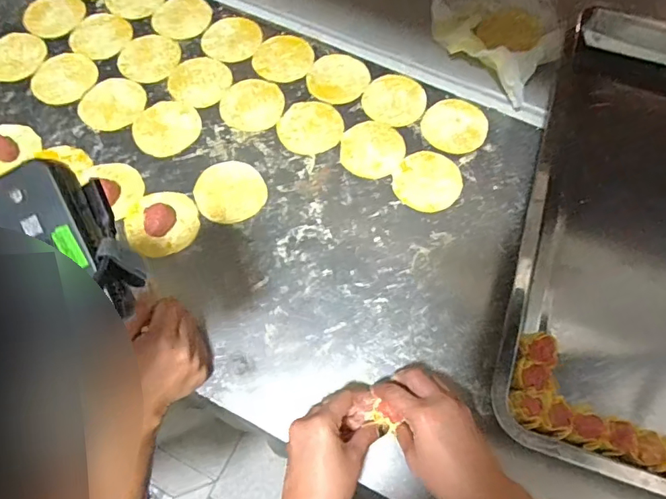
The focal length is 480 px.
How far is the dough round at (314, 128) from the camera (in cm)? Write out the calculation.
Endpoints: (275, 127), (344, 127)
True span ≈ 9.0 cm
Span in the image = 344 − 275 = 69 px
Distance = focal length × true span ÷ span in the image = 480 × 9.0 ÷ 69 = 62.6 cm
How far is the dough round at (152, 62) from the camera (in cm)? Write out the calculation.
Endpoints: (117, 59), (180, 59)
True span ≈ 8.7 cm
Span in the image = 180 − 117 = 63 px
Distance = focal length × true span ÷ span in the image = 480 × 8.7 ÷ 63 = 66.3 cm
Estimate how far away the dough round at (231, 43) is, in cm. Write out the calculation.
Endpoints: (200, 40), (263, 40)
True span ≈ 8.8 cm
Span in the image = 263 − 200 = 63 px
Distance = focal length × true span ÷ span in the image = 480 × 8.8 ÷ 63 = 67.0 cm
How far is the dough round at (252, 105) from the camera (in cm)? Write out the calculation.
Endpoints: (218, 105), (285, 105)
True span ≈ 8.7 cm
Span in the image = 285 − 218 = 67 px
Distance = focal length × true span ÷ span in the image = 480 × 8.7 ÷ 67 = 62.3 cm
